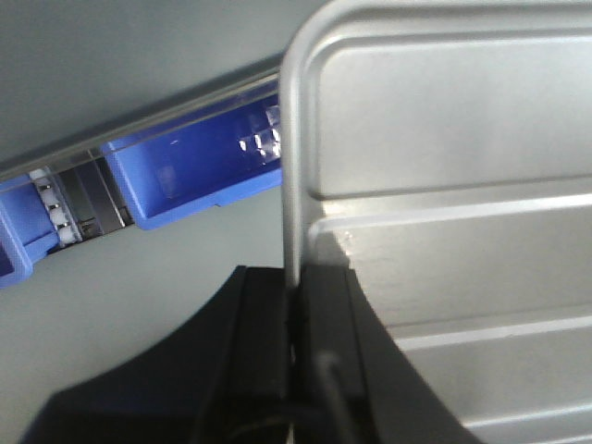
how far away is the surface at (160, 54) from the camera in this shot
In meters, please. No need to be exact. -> It's 0.27 meters away.
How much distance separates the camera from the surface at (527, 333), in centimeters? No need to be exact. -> 16 centimeters.
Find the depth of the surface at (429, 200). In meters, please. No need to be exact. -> 0.14 meters or so.
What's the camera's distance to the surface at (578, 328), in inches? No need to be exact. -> 7 inches from the camera.
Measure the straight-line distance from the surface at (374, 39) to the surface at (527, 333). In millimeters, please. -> About 119 millimeters.
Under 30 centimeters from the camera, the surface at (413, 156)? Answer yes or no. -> Yes.
